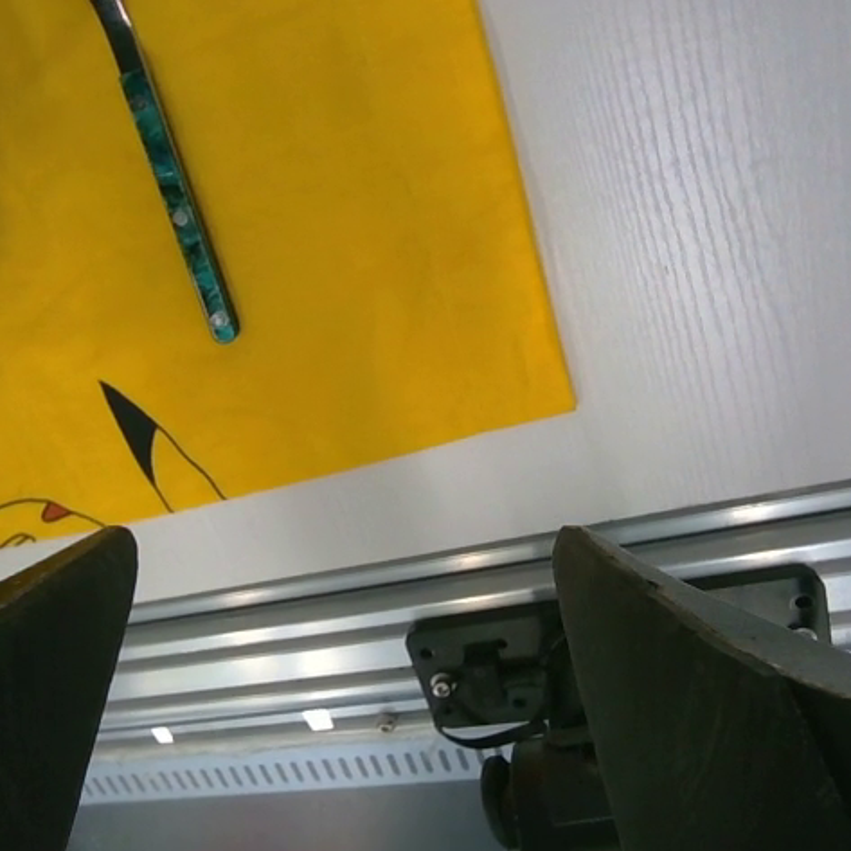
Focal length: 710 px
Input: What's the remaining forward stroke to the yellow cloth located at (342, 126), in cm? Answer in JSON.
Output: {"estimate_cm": 19.3}
